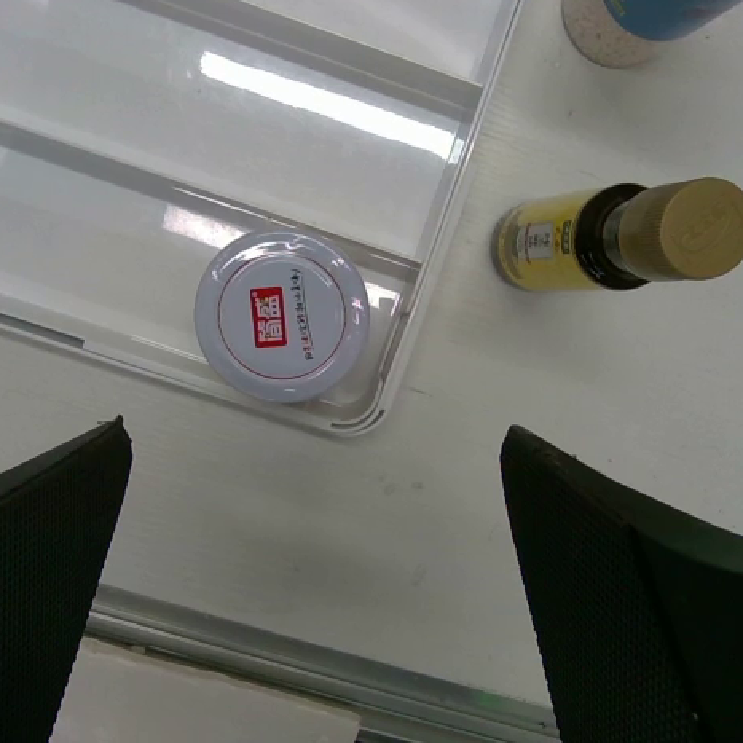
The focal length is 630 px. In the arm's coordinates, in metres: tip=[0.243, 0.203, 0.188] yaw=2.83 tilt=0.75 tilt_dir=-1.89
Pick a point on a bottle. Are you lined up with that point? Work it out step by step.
Bottle: at (621, 236)
Going straight down, the gripper lands at: (320, 389)
Offset right in the image ≈ 0.092 m
Offset up in the image ≈ 0.052 m
Image right, in the arm's axes = (cos(yaw), sin(yaw)) = (cos(2.83), sin(2.83)) = (-0.952, 0.307)
Image up, in the arm's axes = (-sin(yaw), cos(yaw)) = (-0.307, -0.952)
Move = offset right × image right + offset up × image up = 0.092 × (-0.952, 0.307) + 0.052 × (-0.307, -0.952) = (-0.104, -0.021) m
Target = tip + move = (0.243, 0.203) + (-0.104, -0.021) = (0.139, 0.182) m
Length of the move = √((-0.104)² + (-0.021)²) = 0.106 m
Lined up (within 0.02 m)? 0.106 ≥ 0.02, so no
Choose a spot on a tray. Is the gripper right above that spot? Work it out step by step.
Tray: at (50, 145)
Going straight down, the gripper lands at: (320, 389)
Offset right in the image ≈ -0.133 m
Offset up in the image ≈ 0.102 m
Image right, in the arm's axes = (cos(yaw), sin(yaw)) = (cos(2.83), sin(2.83)) = (-0.952, 0.307)
Image up, in the arm's axes = (-sin(yaw), cos(yaw)) = (-0.307, -0.952)
Move = offset right × image right + offset up × image up = -0.133 × (-0.952, 0.307) + 0.102 × (-0.307, -0.952) = (0.095, -0.138) m
Target = tip + move = (0.243, 0.203) + (0.095, -0.138) = (0.338, 0.065) m
Length of the move = √(0.095² + (-0.138)²) = 0.168 m
Lined up (within 0.02 m)? 0.168 ≥ 0.02, so no
